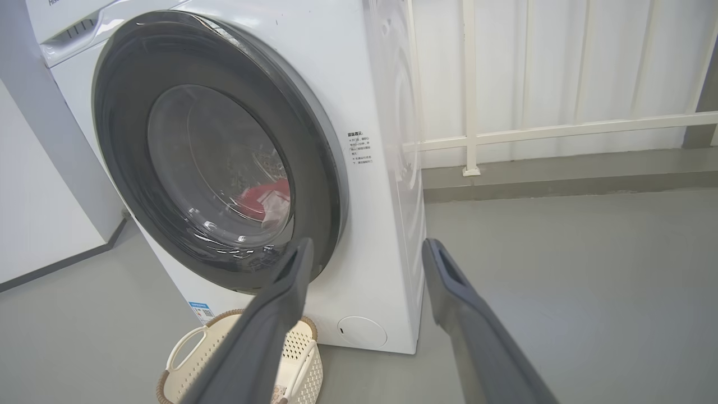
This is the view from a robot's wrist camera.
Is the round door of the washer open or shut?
It looks shut
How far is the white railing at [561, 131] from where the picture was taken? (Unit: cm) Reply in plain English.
The depth is 96.1 cm.
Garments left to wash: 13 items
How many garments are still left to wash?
13 items
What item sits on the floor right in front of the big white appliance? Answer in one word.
Basket
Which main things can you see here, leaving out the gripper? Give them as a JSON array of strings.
["washing machine", "laundry basket", "railing", "clothes", "floor", "wall"]
